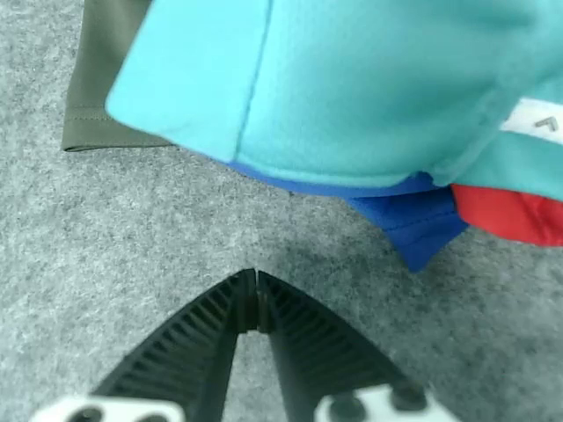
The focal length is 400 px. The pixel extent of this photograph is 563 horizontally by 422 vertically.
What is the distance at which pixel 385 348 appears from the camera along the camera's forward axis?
14.0 cm

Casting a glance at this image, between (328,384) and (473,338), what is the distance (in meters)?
0.076

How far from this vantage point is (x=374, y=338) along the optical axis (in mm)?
141

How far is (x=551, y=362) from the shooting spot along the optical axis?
0.130 m

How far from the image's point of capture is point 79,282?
0.535ft

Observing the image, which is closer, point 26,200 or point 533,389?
point 533,389

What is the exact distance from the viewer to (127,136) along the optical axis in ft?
0.567

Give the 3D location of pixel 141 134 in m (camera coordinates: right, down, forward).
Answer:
(-0.060, -0.034, 0.172)

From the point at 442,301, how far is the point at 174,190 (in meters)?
0.112

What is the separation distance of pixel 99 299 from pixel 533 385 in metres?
0.159

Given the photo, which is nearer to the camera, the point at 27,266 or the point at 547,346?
the point at 547,346

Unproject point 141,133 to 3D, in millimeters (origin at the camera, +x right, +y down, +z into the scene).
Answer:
(-60, -34, 173)

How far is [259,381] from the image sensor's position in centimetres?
14.4

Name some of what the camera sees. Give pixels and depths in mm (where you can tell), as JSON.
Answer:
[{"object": "blue shirt", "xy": [414, 223], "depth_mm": 138}, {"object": "red shirt", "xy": [507, 211]}]

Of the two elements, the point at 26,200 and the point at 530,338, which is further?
the point at 26,200

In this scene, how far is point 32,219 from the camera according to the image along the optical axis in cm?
16.8

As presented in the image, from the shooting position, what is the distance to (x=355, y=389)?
81 mm

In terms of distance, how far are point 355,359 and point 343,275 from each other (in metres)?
0.059
